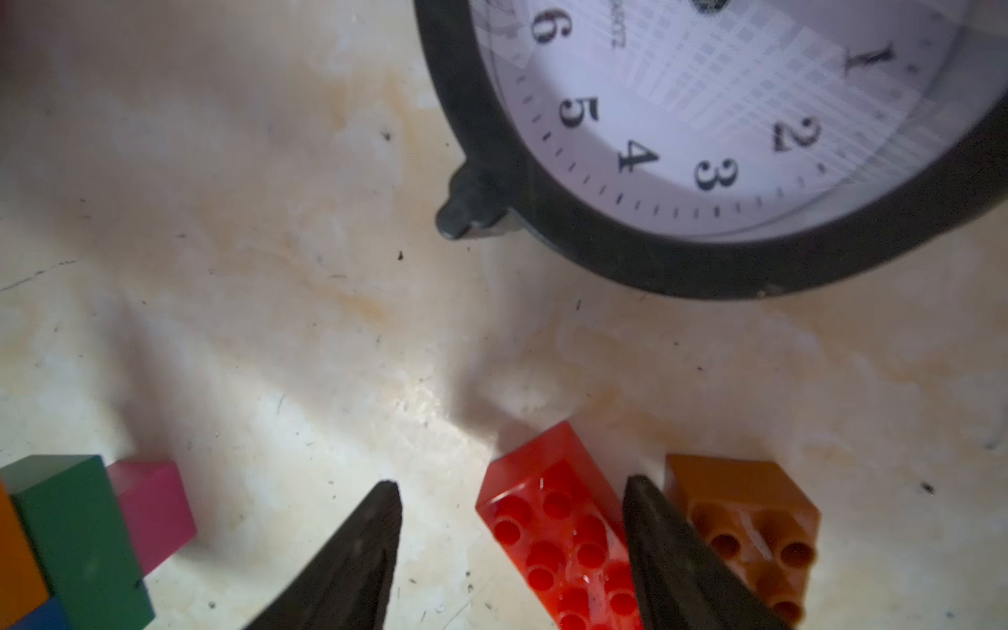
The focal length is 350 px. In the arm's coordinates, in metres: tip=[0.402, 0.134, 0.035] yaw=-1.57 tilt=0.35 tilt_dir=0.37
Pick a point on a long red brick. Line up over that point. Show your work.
Long red brick: pixel (556, 529)
Where the gripper would land: (510, 499)
Error right in the image: about 0.013 m
Error up in the image: about -0.007 m
Image right, in the arm's axes = (cos(yaw), sin(yaw)) = (cos(-1.57), sin(-1.57)) = (0.001, -1.000)
Image up, in the arm's axes = (-sin(yaw), cos(yaw)) = (1.000, 0.001)
Move = error right * image right + error up * image up = 0.013 * (0.001, -1.000) + (-0.007) * (1.000, 0.001) = (-0.007, -0.013) m
Target = tip + move = (0.402, 0.134) + (-0.007, -0.013) = (0.395, 0.121) m
Distance to move = sqrt((-0.007)^2 + (-0.013)^2) = 0.015 m
Lined up before the move (within 0.02 m)? 0.015 < 0.02, so yes
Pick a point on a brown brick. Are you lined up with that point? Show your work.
Brown brick: pixel (748, 518)
Where the gripper would land: (510, 499)
Error right in the image: about 0.060 m
Error up in the image: about 0.002 m
Image right, in the arm's axes = (cos(yaw), sin(yaw)) = (cos(-1.57), sin(-1.57)) = (0.001, -1.000)
Image up, in the arm's axes = (-sin(yaw), cos(yaw)) = (1.000, 0.001)
Move = error right * image right + error up * image up = 0.060 * (0.001, -1.000) + 0.002 * (1.000, 0.001) = (0.002, -0.060) m
Target = tip + move = (0.402, 0.134) + (0.002, -0.060) = (0.404, 0.074) m
Distance to move = sqrt(0.002^2 + (-0.060)^2) = 0.060 m
Lined up (within 0.02 m)? 0.060 >= 0.02, so no
